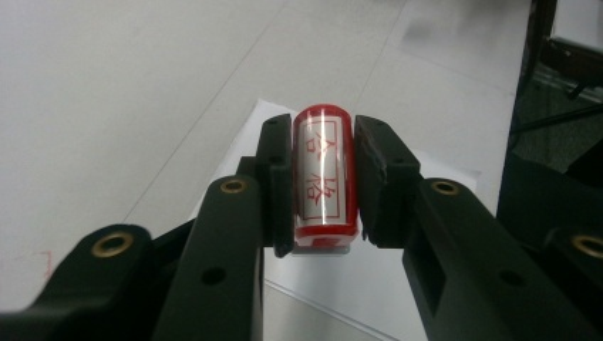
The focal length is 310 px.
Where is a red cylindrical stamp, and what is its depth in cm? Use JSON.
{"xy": [323, 141], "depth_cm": 9.9}
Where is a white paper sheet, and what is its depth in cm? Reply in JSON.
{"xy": [354, 286], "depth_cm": 16.7}
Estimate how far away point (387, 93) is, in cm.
22.8
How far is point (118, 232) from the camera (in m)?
0.066
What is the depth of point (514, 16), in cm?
27.9
